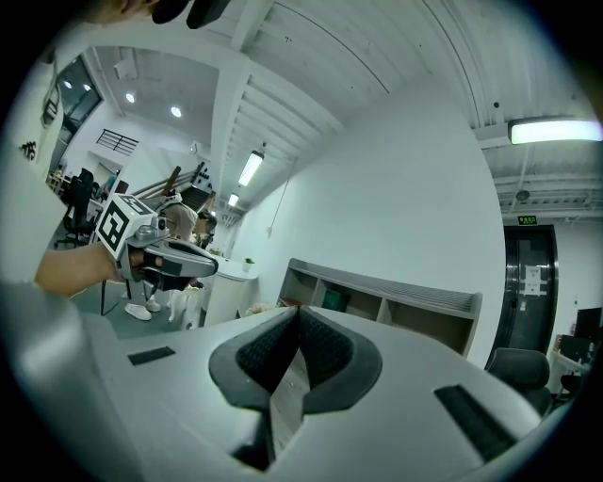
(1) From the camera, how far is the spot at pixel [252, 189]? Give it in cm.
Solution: 374
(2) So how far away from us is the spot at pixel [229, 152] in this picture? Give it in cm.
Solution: 239
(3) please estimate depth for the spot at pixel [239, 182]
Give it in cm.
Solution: 270
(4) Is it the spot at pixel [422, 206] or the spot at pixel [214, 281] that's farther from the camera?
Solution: spot at pixel [214, 281]
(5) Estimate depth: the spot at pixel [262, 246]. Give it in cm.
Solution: 203
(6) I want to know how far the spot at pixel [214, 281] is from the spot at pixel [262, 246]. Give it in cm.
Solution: 96
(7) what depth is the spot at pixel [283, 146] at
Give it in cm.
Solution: 199
